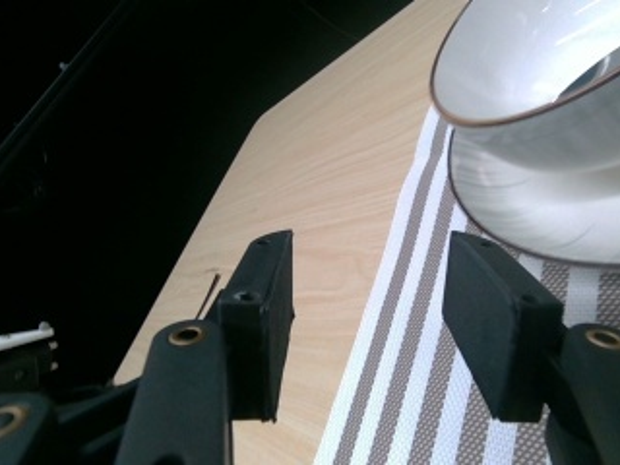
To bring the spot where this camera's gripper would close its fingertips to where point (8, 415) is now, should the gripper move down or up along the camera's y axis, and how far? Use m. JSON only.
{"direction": "down", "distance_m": 0.017}

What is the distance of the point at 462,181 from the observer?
0.643ft

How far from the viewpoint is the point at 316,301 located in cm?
30.0

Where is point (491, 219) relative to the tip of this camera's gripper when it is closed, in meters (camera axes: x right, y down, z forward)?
(0.062, -0.012, 0.060)

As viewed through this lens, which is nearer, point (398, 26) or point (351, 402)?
point (351, 402)

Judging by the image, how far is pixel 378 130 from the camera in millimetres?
366

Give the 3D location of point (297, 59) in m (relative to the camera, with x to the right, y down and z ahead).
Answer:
(-0.044, -0.629, 1.529)

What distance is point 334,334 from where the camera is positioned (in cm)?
26.3

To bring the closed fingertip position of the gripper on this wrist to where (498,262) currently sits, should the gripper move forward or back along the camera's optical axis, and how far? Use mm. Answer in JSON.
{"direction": "back", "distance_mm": 30}

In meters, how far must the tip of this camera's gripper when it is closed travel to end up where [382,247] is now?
0.162

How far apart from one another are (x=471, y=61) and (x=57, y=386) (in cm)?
125.4

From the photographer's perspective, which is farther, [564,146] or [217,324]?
[564,146]

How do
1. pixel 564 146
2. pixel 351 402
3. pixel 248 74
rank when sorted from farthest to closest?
pixel 248 74 > pixel 351 402 > pixel 564 146

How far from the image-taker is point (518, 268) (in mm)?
80

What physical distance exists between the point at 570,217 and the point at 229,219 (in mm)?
471

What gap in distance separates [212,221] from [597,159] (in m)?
0.567

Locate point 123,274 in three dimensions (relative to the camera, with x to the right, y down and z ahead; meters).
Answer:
(-0.525, 0.118, 1.209)

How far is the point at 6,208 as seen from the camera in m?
1.057

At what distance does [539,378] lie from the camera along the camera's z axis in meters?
0.071

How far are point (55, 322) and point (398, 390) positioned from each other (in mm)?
1160

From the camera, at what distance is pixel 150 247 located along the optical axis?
125.1 centimetres

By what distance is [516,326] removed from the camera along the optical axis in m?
0.068

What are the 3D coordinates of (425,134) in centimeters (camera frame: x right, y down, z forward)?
(8.4, -7.1, 30.3)

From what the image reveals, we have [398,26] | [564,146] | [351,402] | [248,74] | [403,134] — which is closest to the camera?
[564,146]

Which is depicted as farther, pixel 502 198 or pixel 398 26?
pixel 398 26

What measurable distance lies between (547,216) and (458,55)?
8.0 cm
